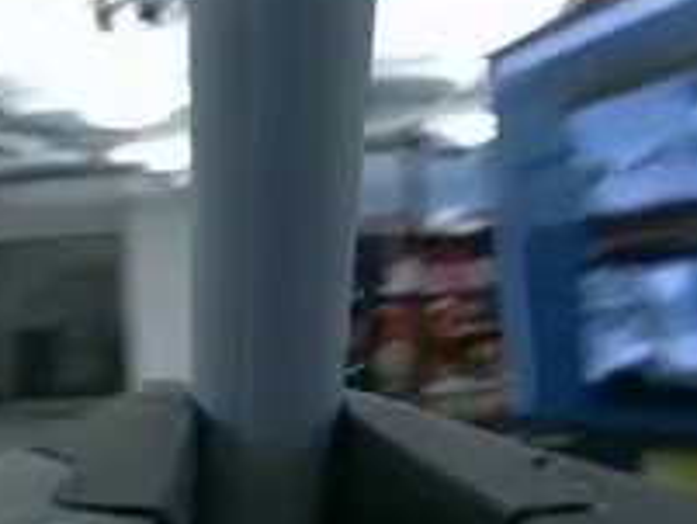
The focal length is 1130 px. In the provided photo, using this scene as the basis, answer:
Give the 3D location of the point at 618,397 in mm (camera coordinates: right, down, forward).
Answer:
(248, 128, 1131)

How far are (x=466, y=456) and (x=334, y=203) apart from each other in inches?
0.87

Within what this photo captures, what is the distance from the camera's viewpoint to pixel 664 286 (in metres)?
1.058

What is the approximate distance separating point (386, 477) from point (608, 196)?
1057mm

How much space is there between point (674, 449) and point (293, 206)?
1032 mm

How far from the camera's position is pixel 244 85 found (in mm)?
87

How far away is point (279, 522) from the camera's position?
0.319 ft

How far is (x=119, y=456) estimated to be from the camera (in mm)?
79

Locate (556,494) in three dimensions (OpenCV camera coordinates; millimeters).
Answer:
(13, 15, 78)

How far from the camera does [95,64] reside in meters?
4.828

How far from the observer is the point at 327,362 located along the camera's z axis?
0.096 meters

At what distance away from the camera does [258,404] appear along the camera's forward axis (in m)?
0.095

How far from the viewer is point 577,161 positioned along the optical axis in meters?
1.155

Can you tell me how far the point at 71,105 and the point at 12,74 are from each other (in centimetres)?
29.4

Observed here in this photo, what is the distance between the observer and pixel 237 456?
96 mm

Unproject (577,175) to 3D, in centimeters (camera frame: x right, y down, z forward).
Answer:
(21.6, -8.5, 115.7)
